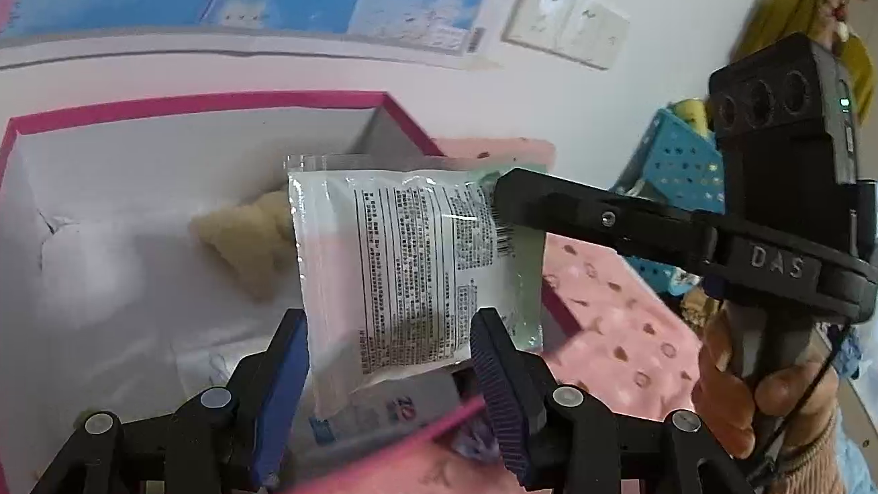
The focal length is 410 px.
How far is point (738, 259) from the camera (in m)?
0.084
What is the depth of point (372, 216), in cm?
11.9
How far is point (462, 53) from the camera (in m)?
0.389
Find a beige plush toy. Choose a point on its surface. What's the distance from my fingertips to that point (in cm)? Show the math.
Where the fingertips would meet: pixel (392, 319), depth ≈ 13.1 cm
Beige plush toy: pixel (251, 238), depth ≈ 26.9 cm
Forward = object depth − fingertip depth = 26.9 − 13.1 = 13.8 cm
Right of the fingertips ≈ -9.6 cm
Down from the fingertips ≈ -1.7 cm
Straight-line distance = √(forward² + right² + down²) = √(13.8² + (-9.6)² + (-1.7)²) = 16.9 cm
